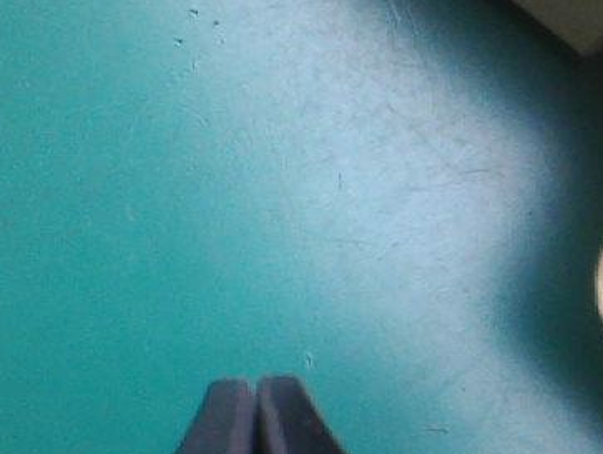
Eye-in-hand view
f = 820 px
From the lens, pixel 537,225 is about 0.299 m away.
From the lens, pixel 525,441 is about 0.290 m away.
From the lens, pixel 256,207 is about 0.307 m away.
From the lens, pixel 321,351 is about 0.299 m away.
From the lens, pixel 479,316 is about 0.296 m away.
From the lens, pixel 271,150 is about 0.309 m away.
